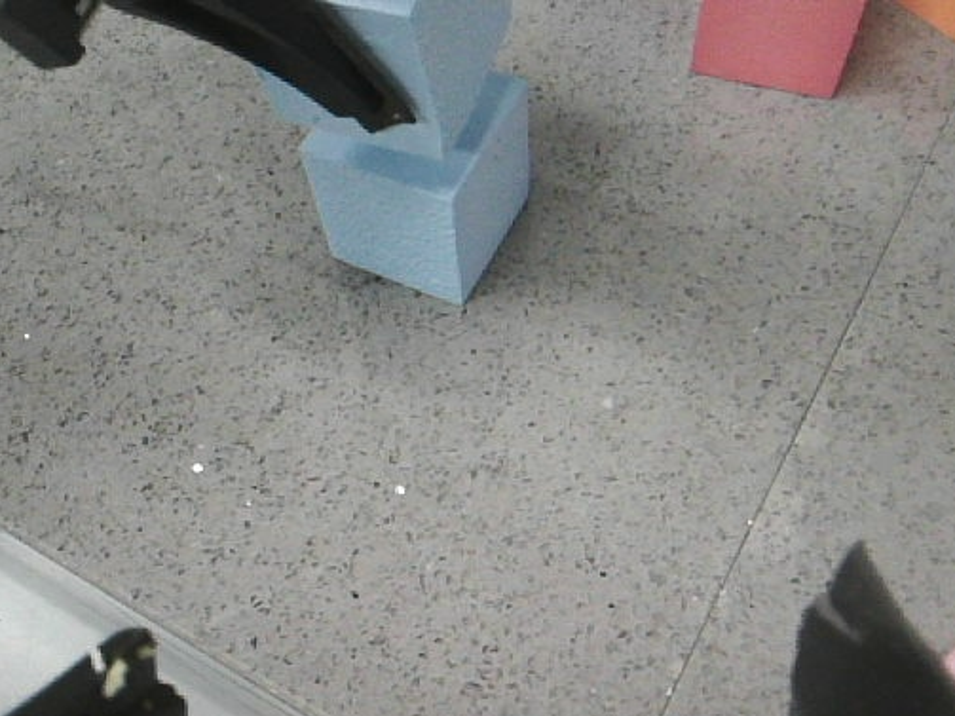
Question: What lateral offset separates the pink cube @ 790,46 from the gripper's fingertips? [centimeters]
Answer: right 12.6 cm

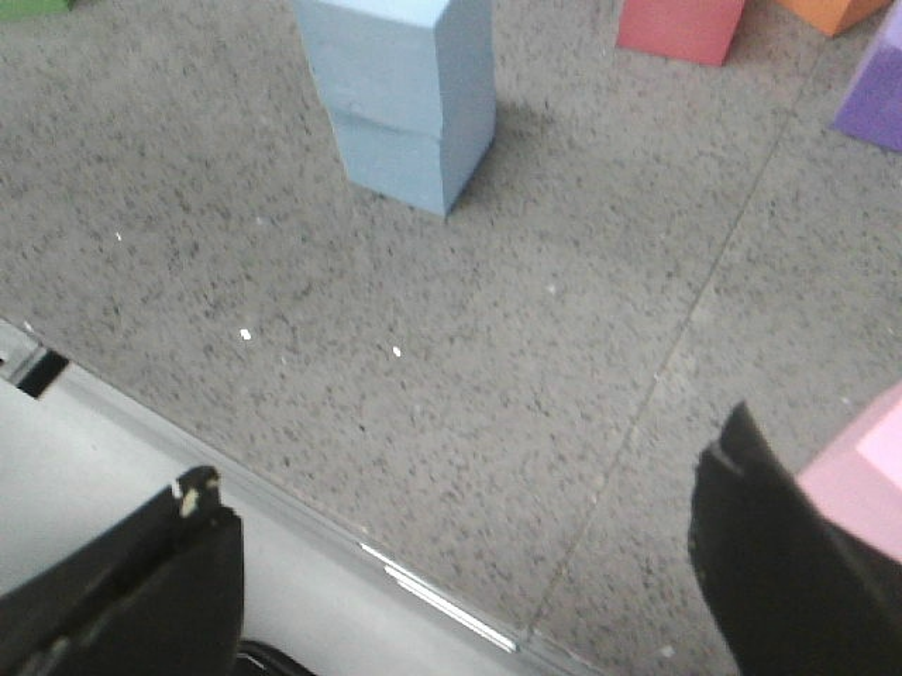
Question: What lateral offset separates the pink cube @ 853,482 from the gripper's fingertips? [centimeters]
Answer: right 13.6 cm

